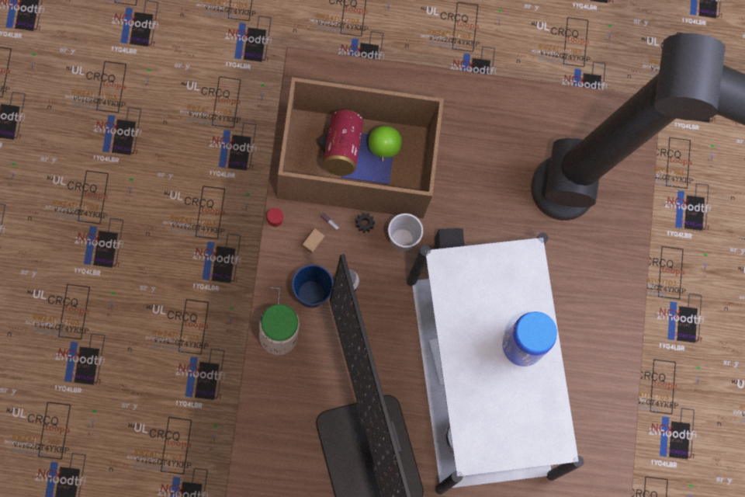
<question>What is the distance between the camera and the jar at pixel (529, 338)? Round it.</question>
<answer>Approximately 270 centimeters</answer>
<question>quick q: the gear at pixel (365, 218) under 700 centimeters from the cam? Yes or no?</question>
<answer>Yes</answer>
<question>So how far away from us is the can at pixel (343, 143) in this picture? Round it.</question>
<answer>Approximately 305 centimeters</answer>
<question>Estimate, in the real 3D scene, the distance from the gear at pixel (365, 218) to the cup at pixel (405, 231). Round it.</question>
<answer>Approximately 9 centimeters</answer>
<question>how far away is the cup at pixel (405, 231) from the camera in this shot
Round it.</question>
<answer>Approximately 314 centimeters</answer>
